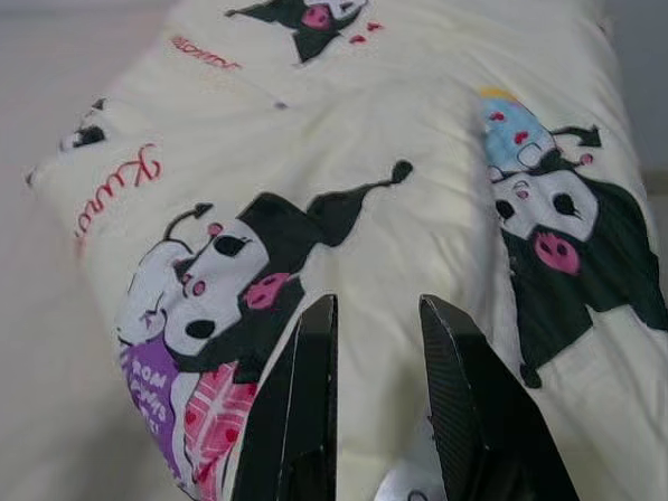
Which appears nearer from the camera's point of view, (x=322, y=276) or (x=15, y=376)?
(x=322, y=276)

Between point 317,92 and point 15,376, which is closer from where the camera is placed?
point 15,376

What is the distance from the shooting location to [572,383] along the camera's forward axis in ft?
1.014

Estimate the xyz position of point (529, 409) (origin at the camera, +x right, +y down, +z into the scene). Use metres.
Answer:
(0.032, 0.026, 0.075)

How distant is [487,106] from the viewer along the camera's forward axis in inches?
18.40

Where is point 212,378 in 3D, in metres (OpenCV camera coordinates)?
(-0.079, 0.083, 0.296)

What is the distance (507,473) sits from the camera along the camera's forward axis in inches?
2.66

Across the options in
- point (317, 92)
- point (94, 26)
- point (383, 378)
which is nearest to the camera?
point (383, 378)

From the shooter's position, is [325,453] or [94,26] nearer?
[325,453]

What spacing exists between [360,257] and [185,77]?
475mm

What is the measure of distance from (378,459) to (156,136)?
40.9 cm

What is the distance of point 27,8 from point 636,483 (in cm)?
127.7

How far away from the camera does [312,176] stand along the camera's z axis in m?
0.392

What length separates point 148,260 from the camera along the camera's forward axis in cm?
38.7

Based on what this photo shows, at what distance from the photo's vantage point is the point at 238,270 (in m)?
0.352

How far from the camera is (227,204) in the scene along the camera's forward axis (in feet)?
1.300

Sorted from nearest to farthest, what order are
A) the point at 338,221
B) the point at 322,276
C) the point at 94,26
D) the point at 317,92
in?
the point at 322,276 → the point at 338,221 → the point at 317,92 → the point at 94,26

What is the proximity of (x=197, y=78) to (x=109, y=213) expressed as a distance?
10.34 inches

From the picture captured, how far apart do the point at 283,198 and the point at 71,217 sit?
0.817 feet

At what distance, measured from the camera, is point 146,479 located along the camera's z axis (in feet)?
1.205

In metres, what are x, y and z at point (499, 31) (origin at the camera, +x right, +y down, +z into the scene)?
(0.194, -0.256, 0.529)

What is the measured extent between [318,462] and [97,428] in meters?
0.403

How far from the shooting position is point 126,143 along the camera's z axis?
0.481 m
